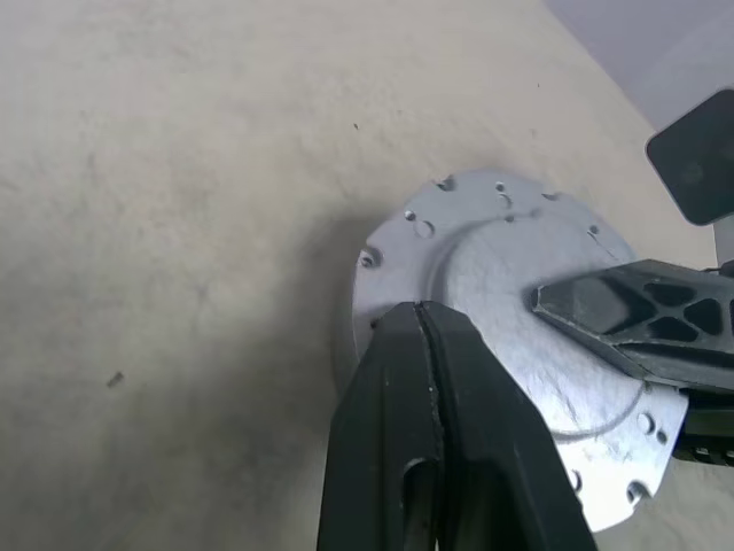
nearer to lens (pixel (415, 352) / pixel (299, 203))	Pixel (415, 352).
nearer to lens (pixel (68, 423) / pixel (420, 98))	Pixel (68, 423).
nearer to lens (pixel (295, 167) / pixel (377, 30))	Pixel (295, 167).
pixel (130, 498) depth (from camera)	3.5 inches.
direct distance pixel (420, 98)–pixel (68, 423)	8.3 inches.
